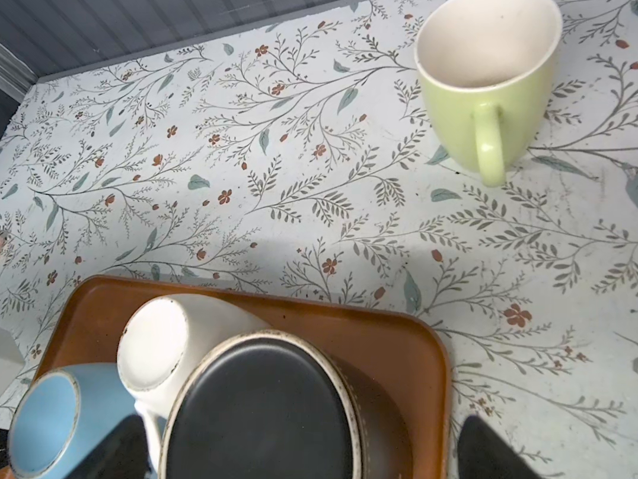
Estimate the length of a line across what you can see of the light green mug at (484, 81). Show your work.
Real size ≈ 7.7 cm
Opposite edges: (418, 69), (548, 93)
Size in pixels = √((548 − 418)² + (93 − 69)²) = 132 px
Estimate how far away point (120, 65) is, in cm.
62.3
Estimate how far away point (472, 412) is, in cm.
24.7
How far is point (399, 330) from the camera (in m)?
0.28
